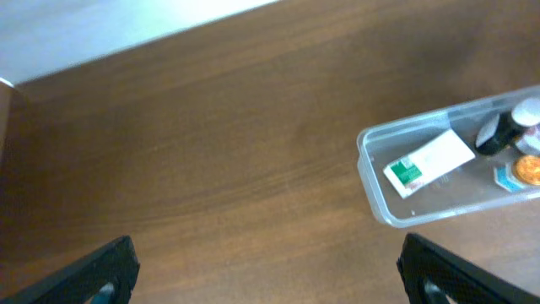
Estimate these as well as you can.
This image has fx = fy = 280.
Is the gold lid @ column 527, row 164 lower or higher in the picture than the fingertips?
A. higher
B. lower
A
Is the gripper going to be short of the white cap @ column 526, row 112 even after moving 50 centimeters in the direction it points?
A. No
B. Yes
A
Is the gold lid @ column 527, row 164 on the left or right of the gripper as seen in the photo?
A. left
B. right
B
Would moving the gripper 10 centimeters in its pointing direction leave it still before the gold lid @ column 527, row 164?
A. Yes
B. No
A
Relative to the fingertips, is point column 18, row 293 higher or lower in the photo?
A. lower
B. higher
A
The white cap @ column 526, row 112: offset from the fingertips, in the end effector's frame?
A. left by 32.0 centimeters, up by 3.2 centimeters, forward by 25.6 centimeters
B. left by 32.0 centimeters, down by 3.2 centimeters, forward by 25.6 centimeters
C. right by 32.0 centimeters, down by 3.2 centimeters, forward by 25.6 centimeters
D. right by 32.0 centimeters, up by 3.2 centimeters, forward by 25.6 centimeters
C
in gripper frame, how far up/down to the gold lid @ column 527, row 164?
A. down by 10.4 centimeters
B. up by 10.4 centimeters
A
